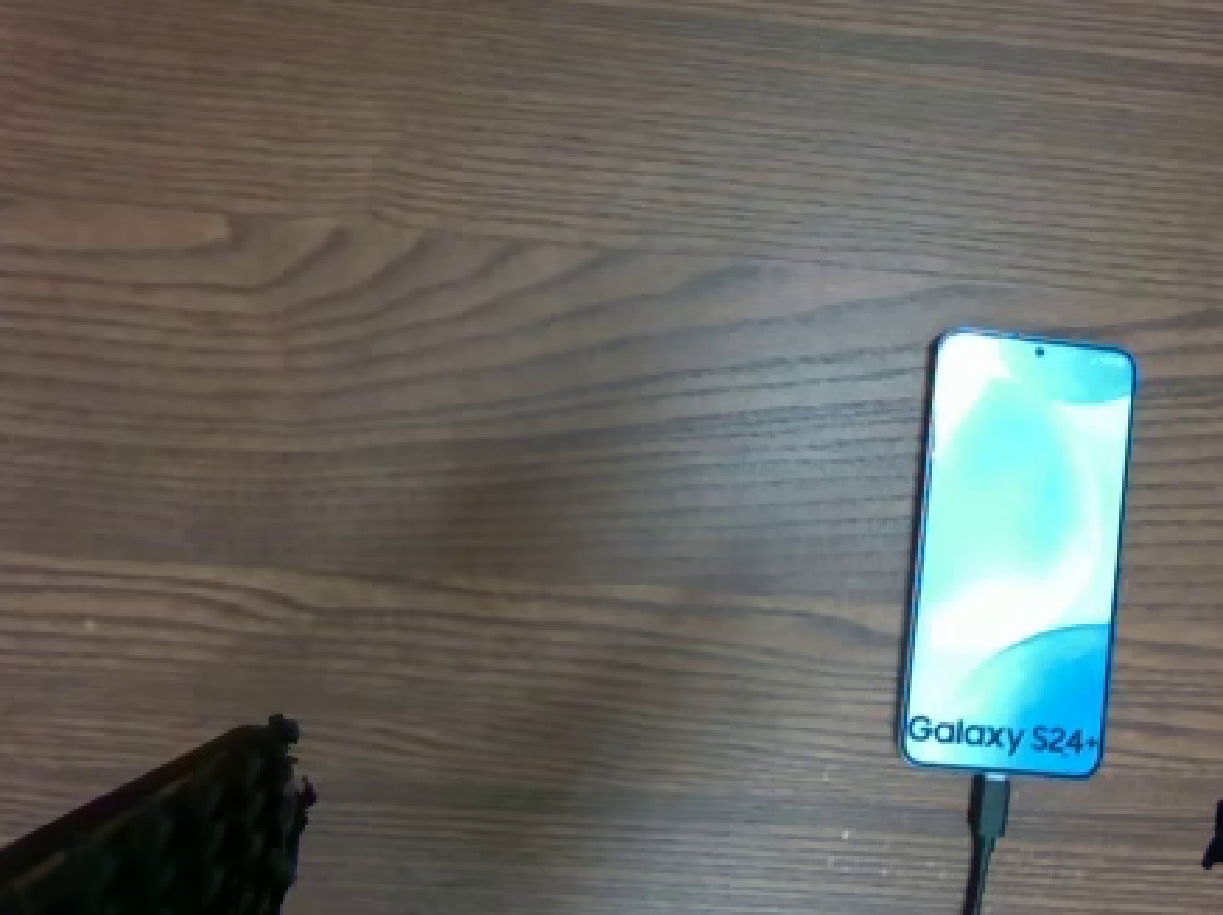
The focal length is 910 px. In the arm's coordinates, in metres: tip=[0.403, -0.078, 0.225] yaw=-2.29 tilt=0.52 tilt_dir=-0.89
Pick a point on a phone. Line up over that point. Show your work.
Phone: at (1031, 398)
Going straight down, the gripper lands at: (667, 586)
Offset right in the image ≈ 0.131 m
Offset up in the image ≈ 0.068 m
Image right, in the arm's axes = (cos(yaw), sin(yaw)) = (cos(-2.29), sin(-2.29)) = (-0.659, -0.752)
Image up, in the arm's axes = (-sin(yaw), cos(yaw)) = (0.752, -0.659)
Move = offset right · image right + offset up · image up = 0.131 · (-0.659, -0.752) + 0.068 · (0.752, -0.659) = (-0.035, -0.143) m
Goal = tip + move = (0.403, -0.078) + (-0.035, -0.143) = (0.368, -0.221) m
Distance to move = √((-0.035)² + (-0.143)²) = 0.147 m
Already lined up (within 0.02 m)? 0.147 ≥ 0.02, so no
